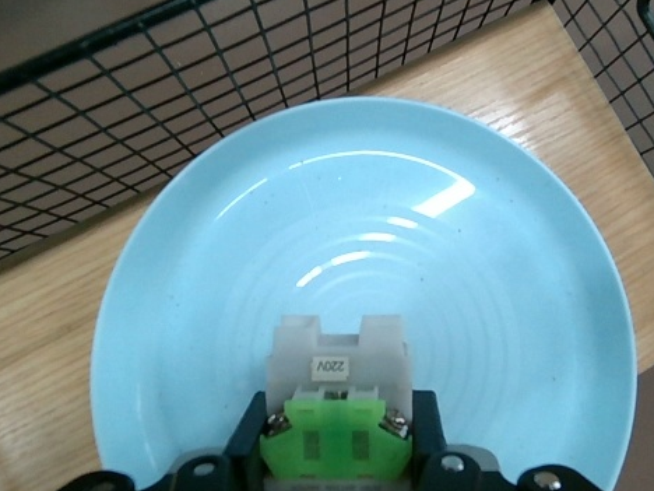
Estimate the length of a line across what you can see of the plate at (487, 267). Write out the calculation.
Actual span ≈ 18.1 cm
Edges: (107, 292), (625, 295)
Apparent span = √((625 - 107)² + (295 - 292)²) = 518 px
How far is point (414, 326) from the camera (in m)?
0.21
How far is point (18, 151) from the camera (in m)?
0.37
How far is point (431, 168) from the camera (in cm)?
21.3
